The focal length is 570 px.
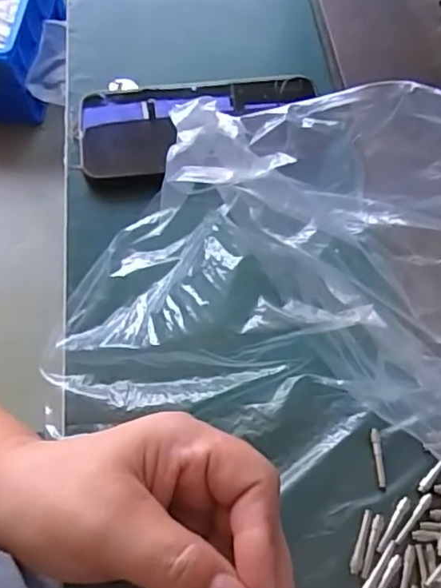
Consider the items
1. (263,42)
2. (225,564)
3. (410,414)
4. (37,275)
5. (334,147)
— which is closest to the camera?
(225,564)

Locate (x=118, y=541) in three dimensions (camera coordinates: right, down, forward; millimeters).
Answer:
(-34, 88, 208)

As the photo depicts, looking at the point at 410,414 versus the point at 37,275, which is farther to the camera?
the point at 37,275

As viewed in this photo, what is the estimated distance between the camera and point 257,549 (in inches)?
8.33

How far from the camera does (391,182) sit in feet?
0.85

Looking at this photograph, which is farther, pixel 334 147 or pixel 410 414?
pixel 410 414

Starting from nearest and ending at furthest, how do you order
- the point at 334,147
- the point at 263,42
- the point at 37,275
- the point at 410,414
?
1. the point at 334,147
2. the point at 410,414
3. the point at 263,42
4. the point at 37,275

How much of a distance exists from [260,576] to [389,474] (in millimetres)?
104

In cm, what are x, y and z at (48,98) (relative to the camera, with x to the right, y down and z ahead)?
(-36.8, -43.3, 133.2)

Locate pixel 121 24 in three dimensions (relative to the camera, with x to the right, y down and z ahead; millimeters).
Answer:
(-71, -206, 452)

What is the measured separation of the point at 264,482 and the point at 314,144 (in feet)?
0.47

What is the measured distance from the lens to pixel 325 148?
24.5cm

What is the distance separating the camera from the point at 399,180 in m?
0.26

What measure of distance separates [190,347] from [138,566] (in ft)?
0.33

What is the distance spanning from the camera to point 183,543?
21.1 cm

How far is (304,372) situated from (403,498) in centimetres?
8.1

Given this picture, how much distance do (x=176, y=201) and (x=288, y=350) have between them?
0.350 ft

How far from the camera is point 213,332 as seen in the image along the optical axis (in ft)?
0.88

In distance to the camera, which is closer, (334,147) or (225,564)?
(225,564)

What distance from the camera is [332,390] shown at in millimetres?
306

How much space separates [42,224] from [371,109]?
1.16 m

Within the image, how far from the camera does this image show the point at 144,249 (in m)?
0.33

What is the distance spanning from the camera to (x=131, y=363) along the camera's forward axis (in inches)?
12.08
